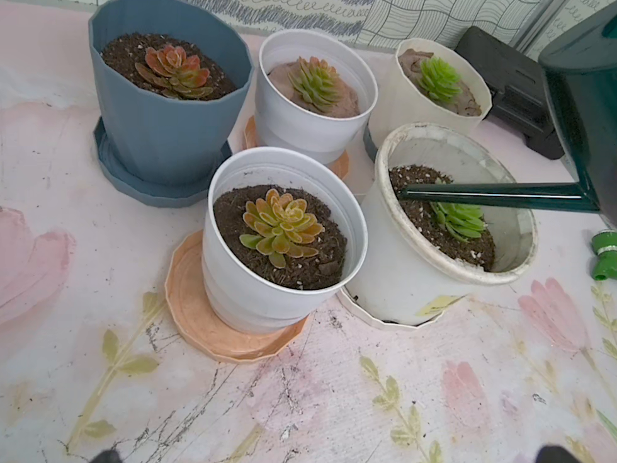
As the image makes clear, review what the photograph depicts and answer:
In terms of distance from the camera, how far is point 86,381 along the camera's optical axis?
333 millimetres

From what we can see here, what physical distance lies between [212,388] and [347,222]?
174mm

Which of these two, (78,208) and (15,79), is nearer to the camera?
(78,208)

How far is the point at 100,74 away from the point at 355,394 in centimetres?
33.8

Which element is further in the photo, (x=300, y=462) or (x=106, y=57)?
(x=106, y=57)

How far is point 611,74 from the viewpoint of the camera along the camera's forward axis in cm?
26.2

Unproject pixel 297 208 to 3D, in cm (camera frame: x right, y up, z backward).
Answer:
(-0.7, 1.7, -34.1)

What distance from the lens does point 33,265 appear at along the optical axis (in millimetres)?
365

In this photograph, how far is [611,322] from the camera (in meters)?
0.58

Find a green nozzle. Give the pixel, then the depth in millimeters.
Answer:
[612, 257], 621 millimeters

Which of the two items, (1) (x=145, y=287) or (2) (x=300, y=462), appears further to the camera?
(1) (x=145, y=287)

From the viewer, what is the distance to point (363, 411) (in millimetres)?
392

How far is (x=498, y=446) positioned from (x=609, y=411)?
0.612 feet

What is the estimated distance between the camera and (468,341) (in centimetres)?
47.5

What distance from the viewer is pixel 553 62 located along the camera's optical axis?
288mm

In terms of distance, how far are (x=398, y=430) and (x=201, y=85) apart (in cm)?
35.5

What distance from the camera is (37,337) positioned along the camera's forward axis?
1.112 feet

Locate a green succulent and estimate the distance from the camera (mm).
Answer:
(458, 218), 394 mm

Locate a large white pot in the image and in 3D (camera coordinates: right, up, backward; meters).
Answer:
[402,269], at (0.083, -0.031, -0.364)

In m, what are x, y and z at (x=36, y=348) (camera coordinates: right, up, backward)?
(-0.205, -0.083, -0.334)
